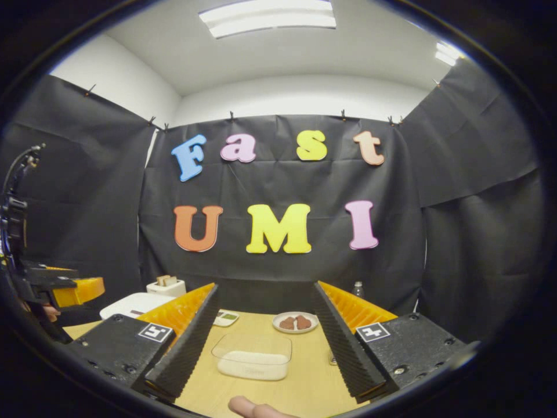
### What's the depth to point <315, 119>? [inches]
about 47 inches

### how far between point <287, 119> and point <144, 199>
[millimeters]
about 1170 millimeters

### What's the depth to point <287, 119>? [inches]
about 48 inches

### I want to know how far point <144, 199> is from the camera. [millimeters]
about 960 millimeters

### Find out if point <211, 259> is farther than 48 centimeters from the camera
yes

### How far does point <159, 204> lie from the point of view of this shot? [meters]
about 0.99 meters

